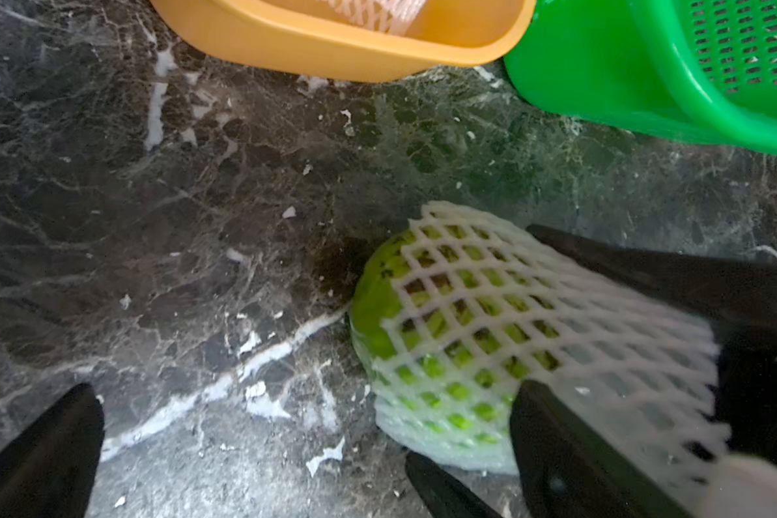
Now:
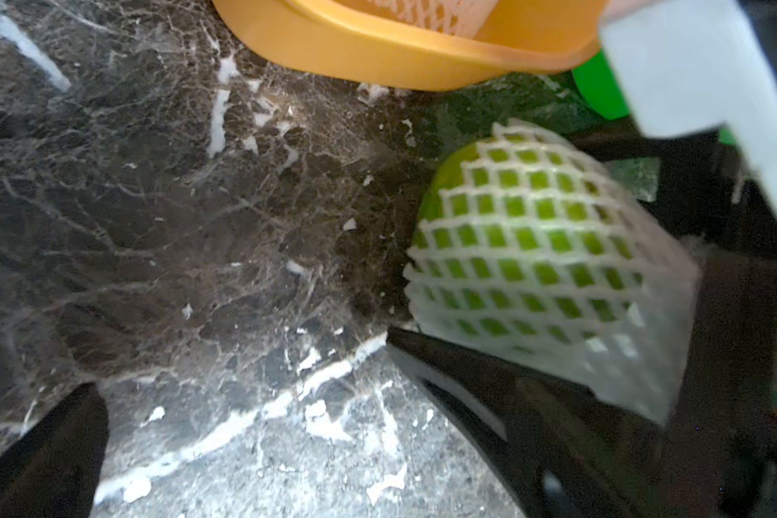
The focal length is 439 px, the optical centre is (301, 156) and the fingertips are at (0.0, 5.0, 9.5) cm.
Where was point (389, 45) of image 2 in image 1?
[323, 42]
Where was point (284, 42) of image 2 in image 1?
[220, 37]
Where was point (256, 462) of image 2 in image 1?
[197, 443]
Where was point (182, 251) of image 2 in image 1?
[120, 242]
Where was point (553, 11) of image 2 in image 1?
[481, 5]
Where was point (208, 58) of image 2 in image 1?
[145, 52]
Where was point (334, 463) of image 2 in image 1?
[274, 440]
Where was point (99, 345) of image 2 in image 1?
[34, 337]
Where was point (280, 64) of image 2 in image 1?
[218, 57]
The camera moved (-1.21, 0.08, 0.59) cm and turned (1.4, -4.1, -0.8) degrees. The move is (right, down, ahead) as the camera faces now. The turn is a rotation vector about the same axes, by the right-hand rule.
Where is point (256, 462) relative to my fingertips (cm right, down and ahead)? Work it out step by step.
Same point in image 1: (197, 443)
Lens distortion: small
With the camera's turn undone = (197, 443) rotated by (-1.4, 4.1, 0.8) degrees = (224, 453)
Parallax in x = 224 - 256 = -32 px
Pixels from centre = 224 - 301 = -77 px
Depth = (focal length * move right - pixels from centre * move ahead) / parallax = (439 * (-1.21) - (-77) * 0.59) / (-32) = (-531.19 - (-45.43)) / (-32) = -485.76 / (-32) = 15.2 cm
Right of the camera ≈ -1.6 cm
Down from the camera ≈ 9.9 cm
From the fingertips = (right, down, depth) - fingertips = (-1.6, 9.9, 15.2) - (0.0, 5.0, 9.5) = (-1.6, 4.9, 5.7) cm
Would closing now pinch that exact spot? no
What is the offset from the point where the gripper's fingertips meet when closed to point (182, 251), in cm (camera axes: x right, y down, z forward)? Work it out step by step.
Same point in image 1: (120, 242)
Lens distortion: small
With the camera's turn undone = (120, 242) rotated by (-1.4, 4.1, 0.8) degrees = (154, 248)
Parallax in x = 154 - 182 = -28 px
Pixels from centre = 154 - 301 = -147 px
Depth = (focal length * move right - pixels from centre * move ahead) / parallax = (439 * (-1.21) - (-147) * 0.59) / (-28) = (-531.19 - (-86.73)) / (-28) = -444.46 / (-28) = 15.9 cm
Right of the camera ≈ -4.3 cm
Down from the camera ≈ 3.2 cm
From the fingertips = (right, down, depth) - fingertips = (-4.3, 3.2, 15.9) - (0.0, 5.0, 9.5) = (-4.3, -1.8, 6.4) cm
Would closing now pinch that exact spot? no
